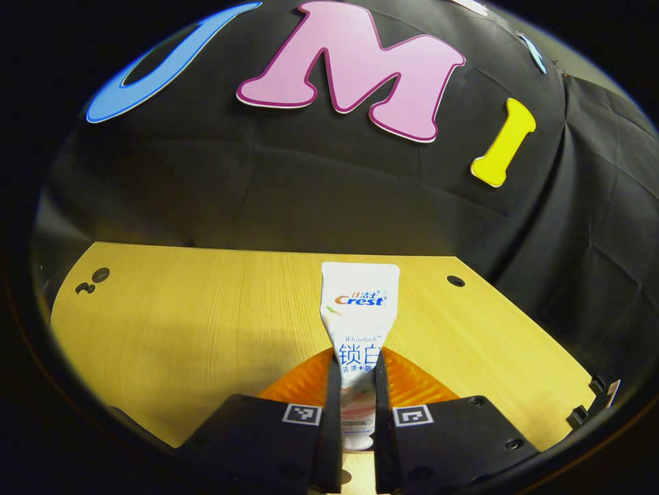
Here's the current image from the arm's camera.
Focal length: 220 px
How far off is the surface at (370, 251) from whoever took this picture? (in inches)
20.2 inches

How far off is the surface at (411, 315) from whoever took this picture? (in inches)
14.0 inches

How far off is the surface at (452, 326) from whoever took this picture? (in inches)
13.2 inches

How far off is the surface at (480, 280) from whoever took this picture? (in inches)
20.4 inches

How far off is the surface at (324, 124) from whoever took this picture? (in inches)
11.7 inches

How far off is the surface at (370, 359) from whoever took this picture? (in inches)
4.4 inches

